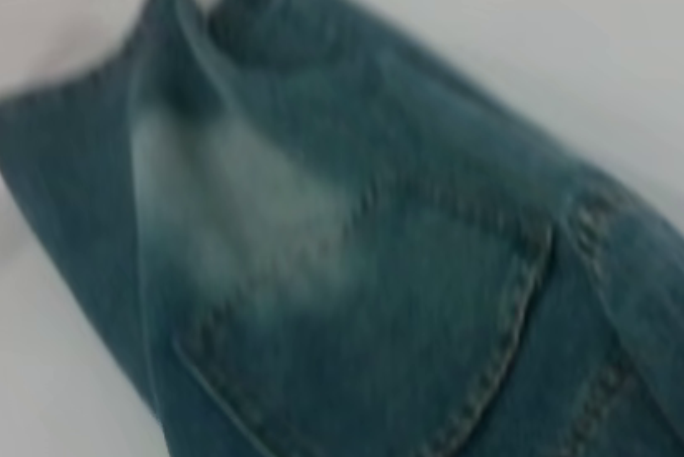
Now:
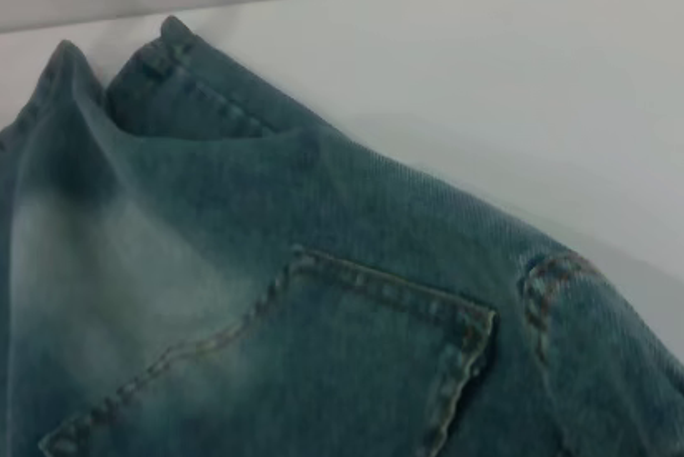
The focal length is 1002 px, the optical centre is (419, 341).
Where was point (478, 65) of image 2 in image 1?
[554, 3]
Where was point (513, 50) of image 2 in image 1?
out of view
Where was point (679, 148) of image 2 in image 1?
out of view
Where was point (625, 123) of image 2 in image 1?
out of view
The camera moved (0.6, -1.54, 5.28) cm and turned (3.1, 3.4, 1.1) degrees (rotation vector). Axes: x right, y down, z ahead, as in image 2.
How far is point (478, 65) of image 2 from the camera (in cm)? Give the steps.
Same point in image 1: (554, 3)
Lens distortion: small
With the camera's turn undone = (554, 3) rotated by (-3.1, -3.4, -1.1) degrees = (486, 62)
Shift in x = 486 - 478 = 8 px, too small to triangulate
Estimated depth ≈ 38.6 cm
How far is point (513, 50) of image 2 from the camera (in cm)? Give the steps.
Same point in image 1: out of view, so can't triangulate
Estimated depth ≈ 38.1 cm
